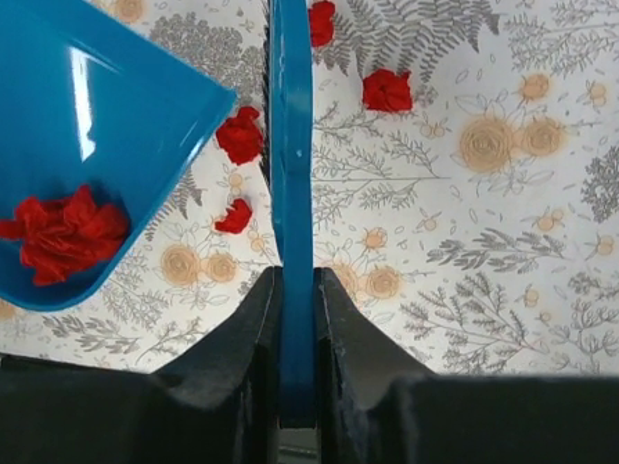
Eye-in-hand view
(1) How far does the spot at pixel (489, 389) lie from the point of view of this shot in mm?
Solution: About 35 millimetres.
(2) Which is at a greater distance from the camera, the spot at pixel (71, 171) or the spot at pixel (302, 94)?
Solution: The spot at pixel (71, 171).
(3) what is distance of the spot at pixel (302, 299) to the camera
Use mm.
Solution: About 131 millimetres.
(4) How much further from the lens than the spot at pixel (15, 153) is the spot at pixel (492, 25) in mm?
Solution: About 195 millimetres.
